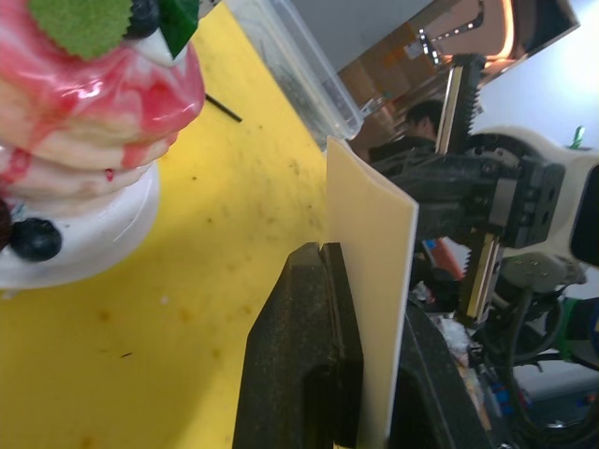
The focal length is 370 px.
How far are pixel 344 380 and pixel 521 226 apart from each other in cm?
12.0

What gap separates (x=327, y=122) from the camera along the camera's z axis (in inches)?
17.65

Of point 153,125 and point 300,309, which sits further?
point 153,125

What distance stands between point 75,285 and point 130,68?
0.08 meters

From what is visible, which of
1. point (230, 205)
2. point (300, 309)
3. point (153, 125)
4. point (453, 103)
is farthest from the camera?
point (230, 205)

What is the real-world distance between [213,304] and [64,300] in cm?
7.0

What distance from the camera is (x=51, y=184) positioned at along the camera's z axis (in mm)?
108

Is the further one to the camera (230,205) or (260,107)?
(260,107)

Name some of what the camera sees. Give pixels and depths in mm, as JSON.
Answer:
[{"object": "small white plate", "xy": [84, 244], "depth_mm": 130}, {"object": "short dark stick", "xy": [223, 107], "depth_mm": 284}]

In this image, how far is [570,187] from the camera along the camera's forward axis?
0.495 feet

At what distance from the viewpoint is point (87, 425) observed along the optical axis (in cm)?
11.5

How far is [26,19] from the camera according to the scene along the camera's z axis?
79mm

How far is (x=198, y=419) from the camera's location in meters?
0.15

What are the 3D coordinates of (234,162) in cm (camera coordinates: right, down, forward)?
(-4.8, -4.6, 26.6)

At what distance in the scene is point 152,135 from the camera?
0.370 ft

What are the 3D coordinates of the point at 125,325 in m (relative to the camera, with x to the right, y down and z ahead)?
(-0.067, 0.038, 0.140)

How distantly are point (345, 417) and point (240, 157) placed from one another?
237 mm

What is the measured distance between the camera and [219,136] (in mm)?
266
